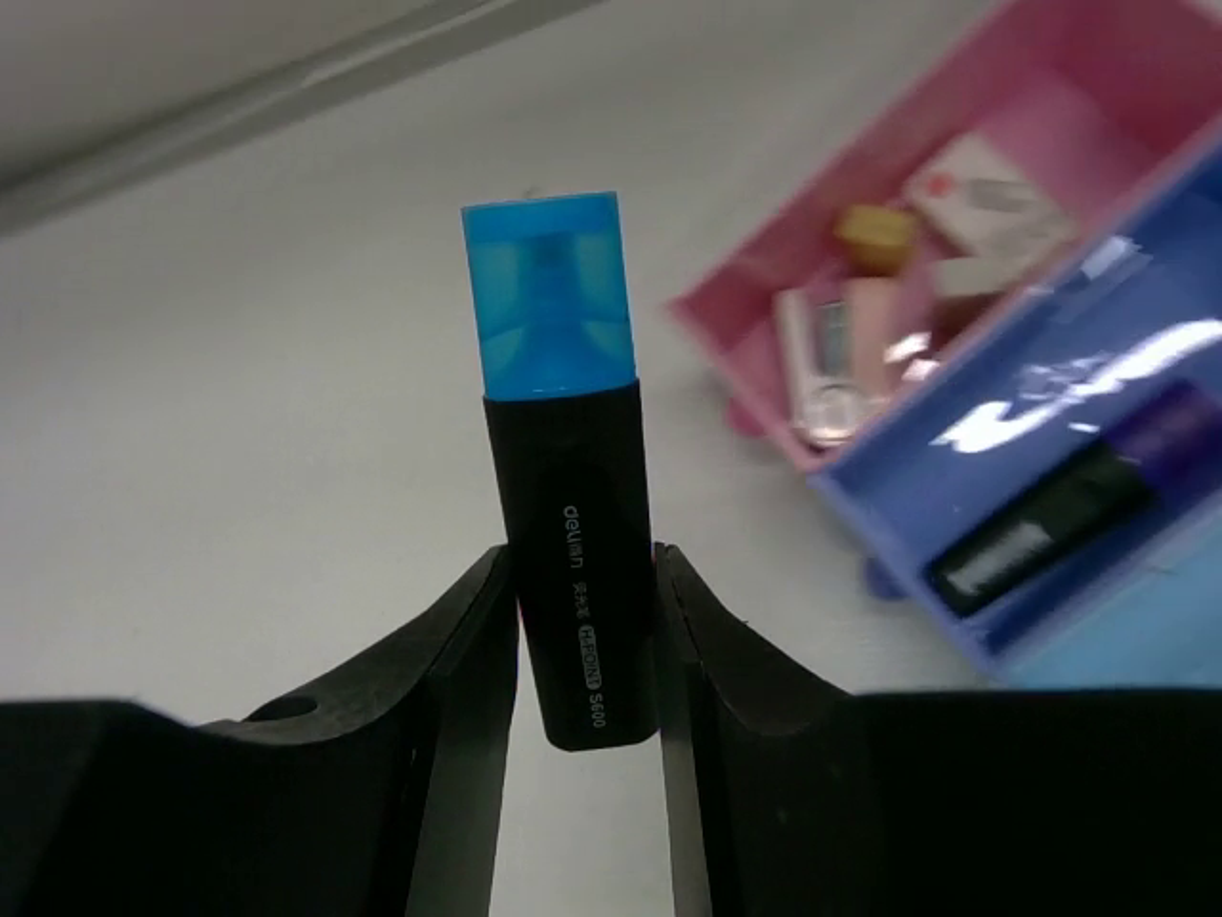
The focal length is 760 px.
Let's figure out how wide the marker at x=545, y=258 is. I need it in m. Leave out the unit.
0.025
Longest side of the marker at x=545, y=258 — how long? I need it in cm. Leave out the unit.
10.0
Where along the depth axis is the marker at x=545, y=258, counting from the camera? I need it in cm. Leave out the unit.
12.0
